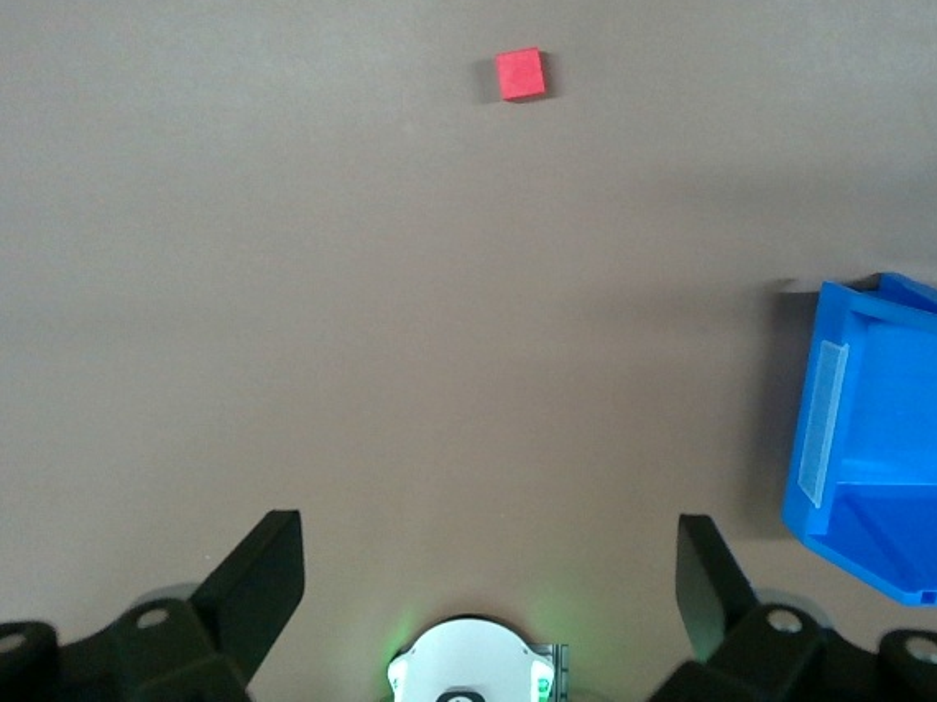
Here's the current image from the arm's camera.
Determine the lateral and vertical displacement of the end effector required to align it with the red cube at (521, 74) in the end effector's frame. Right 0.2 centimetres, up 22.1 centimetres.
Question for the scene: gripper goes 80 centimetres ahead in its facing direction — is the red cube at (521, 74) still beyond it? No.
